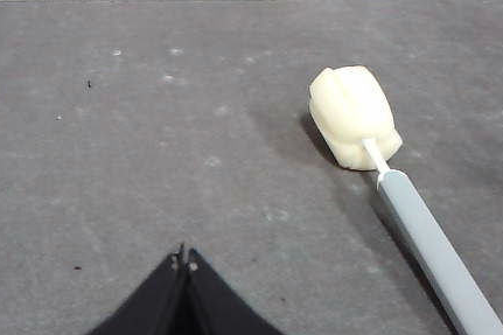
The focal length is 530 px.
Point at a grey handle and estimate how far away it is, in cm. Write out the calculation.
Location: (482, 330)
Endpoints: (440, 299), (471, 279)
Size in the image = √((471 - 440)² + (299 - 279)²) = 37 px
Actual size ≈ 1.9 cm
Distance = focal length × actual size / size in the image = 530 × 1.9 / 37 = 27.2 cm
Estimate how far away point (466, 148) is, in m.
0.42
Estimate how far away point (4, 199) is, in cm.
34.2
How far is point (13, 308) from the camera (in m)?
0.27
